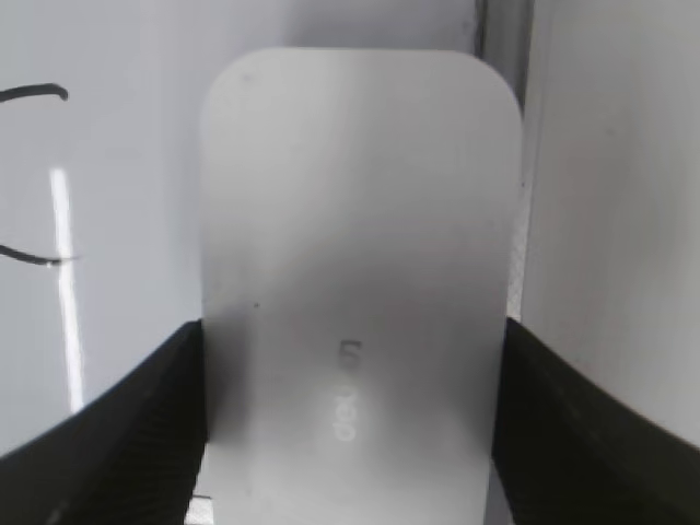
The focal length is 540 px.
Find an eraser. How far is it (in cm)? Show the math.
Pixel: (356, 295)
Edge pixels: (202, 286), (505, 286)
Span in pixels = 505 - 202 = 303 px
Physical span: about 5.8 cm
Distance = focal length * physical span / span in pixels = 540 * 5.8 / 303 = 10.3 cm
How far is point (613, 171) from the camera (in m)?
0.16
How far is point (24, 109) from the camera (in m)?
0.17
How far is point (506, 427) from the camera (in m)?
0.10
